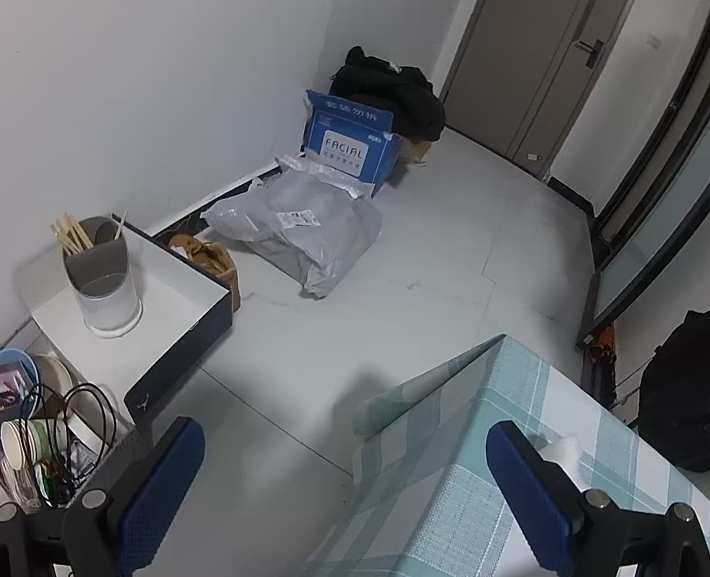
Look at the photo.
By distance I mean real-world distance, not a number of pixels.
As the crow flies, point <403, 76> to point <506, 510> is 1.172 metres.
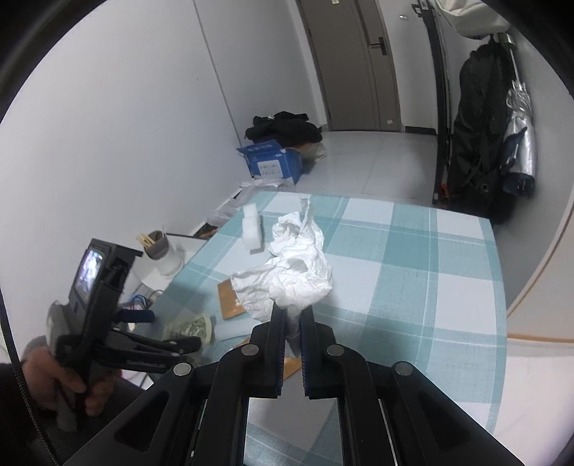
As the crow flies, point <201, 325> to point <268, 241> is 0.159 metres.
